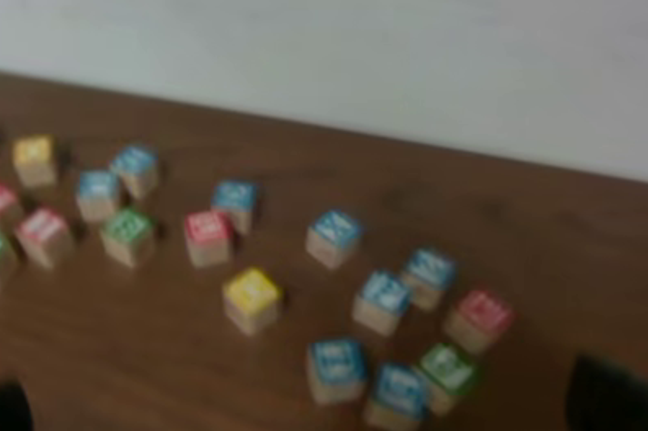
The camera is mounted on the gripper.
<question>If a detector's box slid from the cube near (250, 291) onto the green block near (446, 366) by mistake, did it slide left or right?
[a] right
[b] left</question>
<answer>a</answer>
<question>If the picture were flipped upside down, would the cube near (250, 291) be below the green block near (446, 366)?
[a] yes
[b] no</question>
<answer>a</answer>
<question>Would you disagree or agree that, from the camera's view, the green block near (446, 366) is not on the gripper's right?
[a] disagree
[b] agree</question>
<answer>a</answer>
